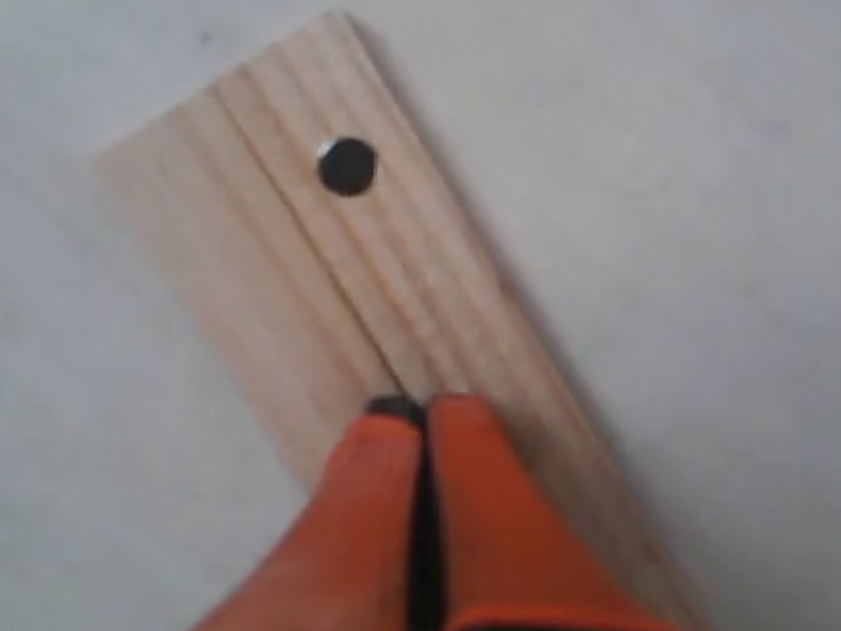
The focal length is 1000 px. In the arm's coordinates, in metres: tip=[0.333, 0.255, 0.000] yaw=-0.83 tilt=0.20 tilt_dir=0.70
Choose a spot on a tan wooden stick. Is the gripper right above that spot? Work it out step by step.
Tan wooden stick: pixel (376, 286)
Going straight down, the gripper lands at: (425, 428)
Error right in the picture ~ -0.007 m
Error up in the picture ~ 0.020 m
Picture right, in the arm's axes = (cos(yaw), sin(yaw)) = (cos(-0.83), sin(-0.83)) = (0.675, -0.738)
Picture up, in the arm's axes = (-sin(yaw), cos(yaw)) = (0.738, 0.675)
Move = error right * picture right + error up * picture up = -0.007 * (0.675, -0.738) + 0.020 * (0.738, 0.675) = (0.010, 0.019) m
Goal = tip + move = (0.333, 0.255) + (0.010, 0.019) = (0.343, 0.274) m
Distance to move = sqrt(0.010**2 + 0.019**2) = 0.021 m
Lined up (within 0.02 m)? 0.021 >= 0.02, so no
